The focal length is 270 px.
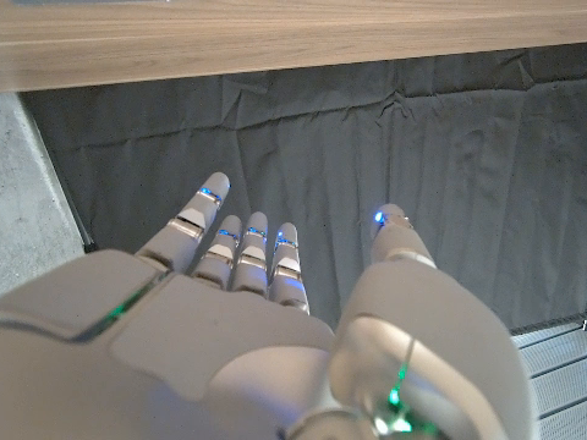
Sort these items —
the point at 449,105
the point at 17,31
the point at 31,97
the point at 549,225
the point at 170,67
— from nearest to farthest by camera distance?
the point at 17,31, the point at 170,67, the point at 31,97, the point at 449,105, the point at 549,225

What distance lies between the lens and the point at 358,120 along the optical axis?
665mm

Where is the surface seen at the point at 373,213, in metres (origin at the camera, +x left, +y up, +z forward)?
(-0.226, 0.017, 0.755)

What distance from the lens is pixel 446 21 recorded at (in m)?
0.402

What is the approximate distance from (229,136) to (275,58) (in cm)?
21.9

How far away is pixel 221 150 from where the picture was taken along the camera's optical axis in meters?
0.630

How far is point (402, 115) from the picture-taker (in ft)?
2.239

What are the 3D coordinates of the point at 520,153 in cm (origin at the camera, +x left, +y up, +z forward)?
(-65.5, 17.7, 76.6)

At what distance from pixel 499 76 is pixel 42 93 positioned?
102.6 cm

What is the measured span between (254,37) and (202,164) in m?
0.323

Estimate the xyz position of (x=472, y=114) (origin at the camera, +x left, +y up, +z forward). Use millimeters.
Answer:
(-477, 259, 712)

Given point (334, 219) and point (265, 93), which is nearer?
point (265, 93)

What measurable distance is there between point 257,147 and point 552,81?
810mm

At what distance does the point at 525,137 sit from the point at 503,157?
0.253ft

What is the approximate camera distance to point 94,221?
624mm

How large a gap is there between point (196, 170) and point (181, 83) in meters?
0.166

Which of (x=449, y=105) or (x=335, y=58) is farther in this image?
(x=449, y=105)

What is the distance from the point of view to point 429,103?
2.251 feet

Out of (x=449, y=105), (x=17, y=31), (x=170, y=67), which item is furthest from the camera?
(x=449, y=105)

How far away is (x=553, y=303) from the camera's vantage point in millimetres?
948

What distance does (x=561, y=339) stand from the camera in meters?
0.991

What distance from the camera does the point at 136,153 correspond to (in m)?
0.599
